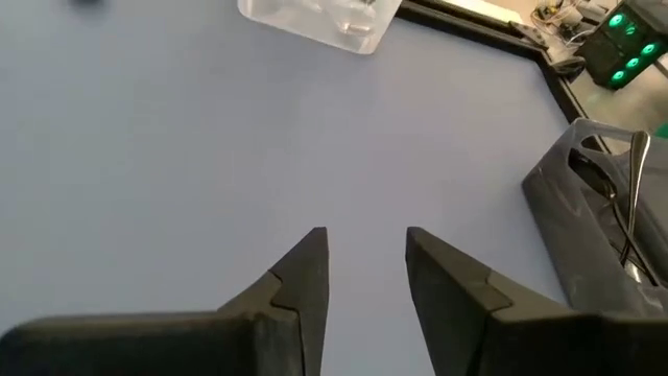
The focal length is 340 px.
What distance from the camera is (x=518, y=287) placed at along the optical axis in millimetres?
68

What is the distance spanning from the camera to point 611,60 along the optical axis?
2731 mm

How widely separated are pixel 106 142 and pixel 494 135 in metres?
0.40

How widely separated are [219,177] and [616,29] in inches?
144.56

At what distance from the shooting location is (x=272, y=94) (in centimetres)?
34.4

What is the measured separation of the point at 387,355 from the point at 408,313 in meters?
0.03

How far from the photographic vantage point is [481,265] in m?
0.08

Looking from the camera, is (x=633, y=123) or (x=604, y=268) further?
(x=633, y=123)

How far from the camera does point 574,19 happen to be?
10.496 ft

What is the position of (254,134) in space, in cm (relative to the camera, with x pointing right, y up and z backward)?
(-7.2, 4.8, -30.6)

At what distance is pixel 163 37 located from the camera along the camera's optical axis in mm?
350

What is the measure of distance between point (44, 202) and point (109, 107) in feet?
0.32

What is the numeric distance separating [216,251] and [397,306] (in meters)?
0.13

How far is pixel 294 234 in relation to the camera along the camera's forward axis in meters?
0.26

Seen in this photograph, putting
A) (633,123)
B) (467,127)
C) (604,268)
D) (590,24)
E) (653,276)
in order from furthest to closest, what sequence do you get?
1. (590,24)
2. (633,123)
3. (467,127)
4. (653,276)
5. (604,268)

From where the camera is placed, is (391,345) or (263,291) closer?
(263,291)

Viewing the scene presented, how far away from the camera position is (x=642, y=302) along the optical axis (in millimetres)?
243

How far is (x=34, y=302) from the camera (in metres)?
0.19

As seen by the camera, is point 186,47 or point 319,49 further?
point 319,49

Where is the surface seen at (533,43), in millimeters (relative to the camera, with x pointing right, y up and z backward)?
(340, 245, -572)

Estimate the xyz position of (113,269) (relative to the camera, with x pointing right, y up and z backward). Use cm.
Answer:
(-13.7, -5.1, -20.9)

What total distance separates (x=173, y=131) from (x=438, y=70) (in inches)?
13.82

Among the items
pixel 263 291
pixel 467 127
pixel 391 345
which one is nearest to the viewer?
pixel 263 291
